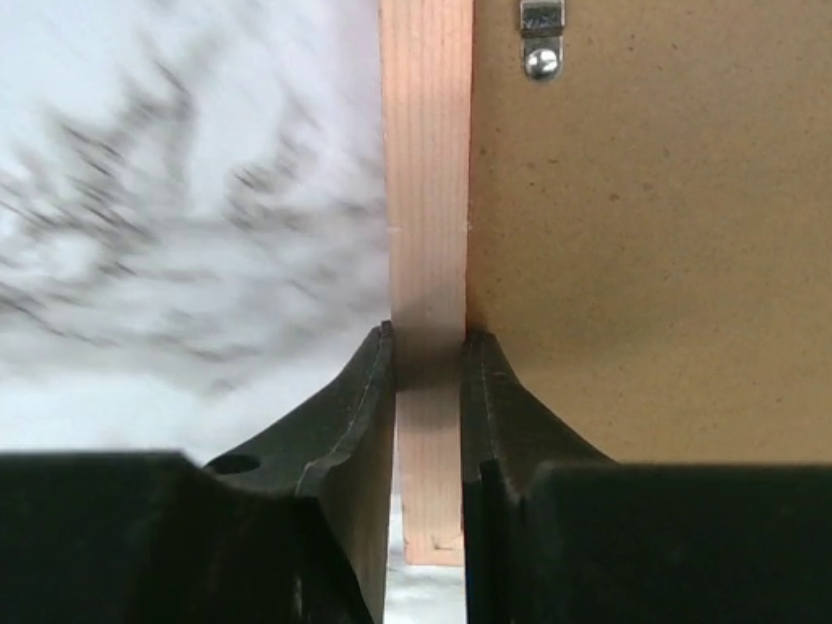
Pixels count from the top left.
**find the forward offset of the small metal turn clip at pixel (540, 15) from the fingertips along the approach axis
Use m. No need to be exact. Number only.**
0.03

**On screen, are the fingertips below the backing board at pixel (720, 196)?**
yes

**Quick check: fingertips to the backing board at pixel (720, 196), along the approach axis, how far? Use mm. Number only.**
17

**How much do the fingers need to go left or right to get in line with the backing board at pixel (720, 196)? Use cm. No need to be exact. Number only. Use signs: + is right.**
6

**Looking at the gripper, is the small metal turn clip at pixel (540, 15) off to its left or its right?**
right

